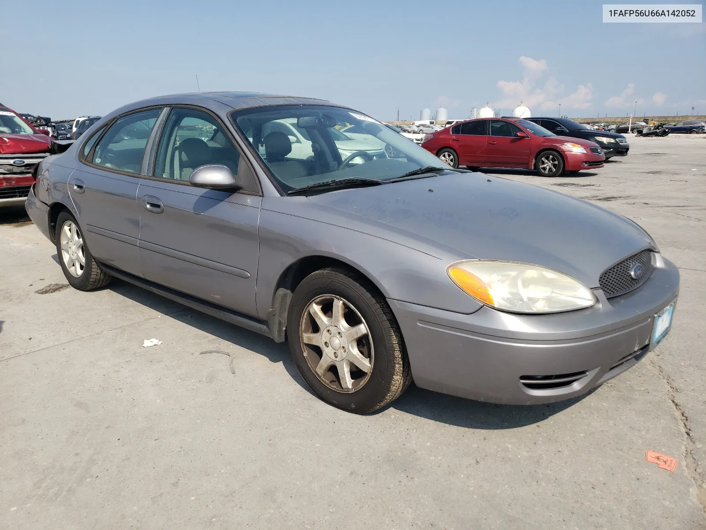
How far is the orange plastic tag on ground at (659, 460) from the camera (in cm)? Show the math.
Edge pixels: (645, 455), (676, 466)
True size ≈ 13.9 cm
Size in the image = √((676 − 645)² + (466 − 455)²) = 33 px
Focal length ≈ 570 px
Depth = focal length × true size ÷ size in the image = 570 × 13.9 ÷ 33 = 240.1 cm
